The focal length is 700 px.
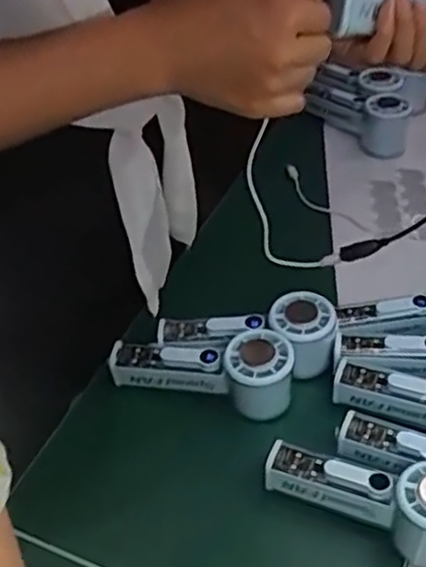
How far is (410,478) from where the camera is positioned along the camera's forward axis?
0.481m

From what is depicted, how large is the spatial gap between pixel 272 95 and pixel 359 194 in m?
0.413

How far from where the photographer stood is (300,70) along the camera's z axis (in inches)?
17.61

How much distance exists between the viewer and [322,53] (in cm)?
45.0

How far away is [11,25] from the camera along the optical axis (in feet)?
1.380

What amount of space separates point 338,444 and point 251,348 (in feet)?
0.347

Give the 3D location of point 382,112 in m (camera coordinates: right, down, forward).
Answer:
(0.202, -0.203, 0.833)

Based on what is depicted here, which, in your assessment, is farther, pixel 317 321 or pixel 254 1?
pixel 317 321

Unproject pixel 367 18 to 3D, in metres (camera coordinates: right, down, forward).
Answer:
(0.106, -0.180, 0.483)

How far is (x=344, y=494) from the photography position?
0.497m

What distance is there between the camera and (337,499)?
50.0 cm

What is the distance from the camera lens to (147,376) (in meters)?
0.593

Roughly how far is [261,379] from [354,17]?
10.78 inches

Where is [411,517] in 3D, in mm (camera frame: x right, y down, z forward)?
(135, 159, 457)

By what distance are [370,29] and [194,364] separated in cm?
28.8

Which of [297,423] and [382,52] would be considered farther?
[297,423]

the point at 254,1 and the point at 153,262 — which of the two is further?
the point at 153,262

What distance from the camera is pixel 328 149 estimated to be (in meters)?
0.893

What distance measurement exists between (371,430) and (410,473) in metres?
0.059

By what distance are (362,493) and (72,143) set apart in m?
0.317

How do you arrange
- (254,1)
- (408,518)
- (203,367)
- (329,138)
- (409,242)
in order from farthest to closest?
(329,138) → (409,242) → (203,367) → (408,518) → (254,1)

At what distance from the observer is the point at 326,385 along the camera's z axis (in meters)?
0.612

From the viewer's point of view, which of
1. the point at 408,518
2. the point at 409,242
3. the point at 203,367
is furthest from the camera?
the point at 409,242
